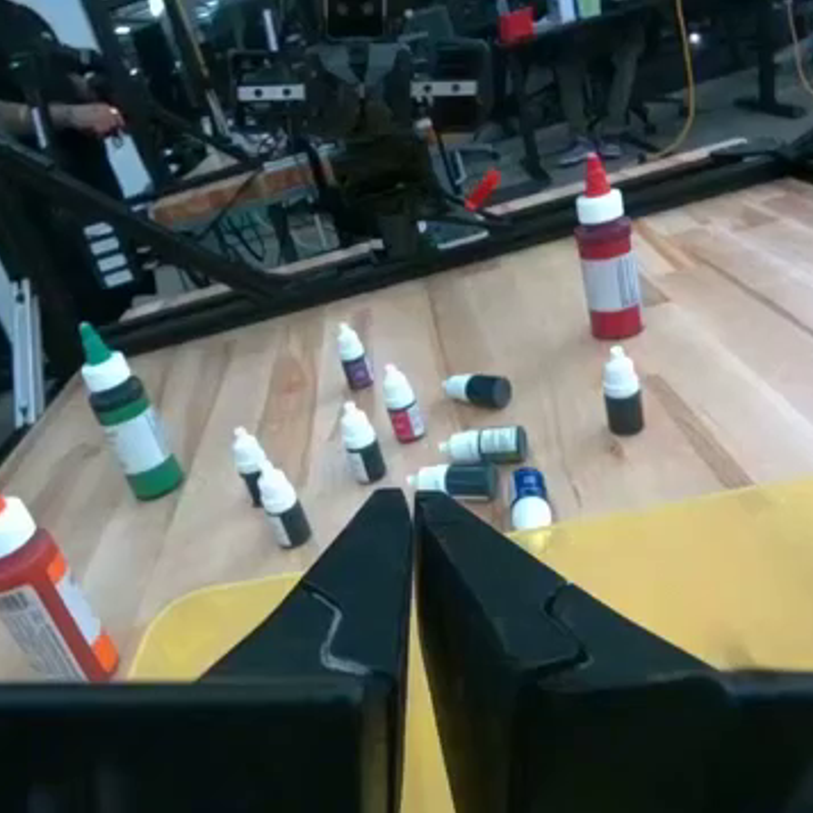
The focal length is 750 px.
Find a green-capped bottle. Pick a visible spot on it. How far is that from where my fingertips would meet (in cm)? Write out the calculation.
Where the fingertips would meet: pixel (423, 528), depth ≈ 10.9 cm
Green-capped bottle: pixel (124, 411), depth ≈ 45.7 cm
Forward = object depth − fingertip depth = 45.7 − 10.9 = 34.8 cm
Right of the fingertips ≈ -15.1 cm
Down from the fingertips ≈ -1.3 cm
Total distance = √(forward² + right² + down²) = √(34.8² + (-15.1)² + (-1.3)²) = 38.0 cm
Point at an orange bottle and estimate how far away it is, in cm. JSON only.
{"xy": [23, 577], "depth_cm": 30.8}
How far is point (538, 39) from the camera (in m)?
4.188
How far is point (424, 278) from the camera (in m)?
0.724
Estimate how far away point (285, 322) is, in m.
0.729
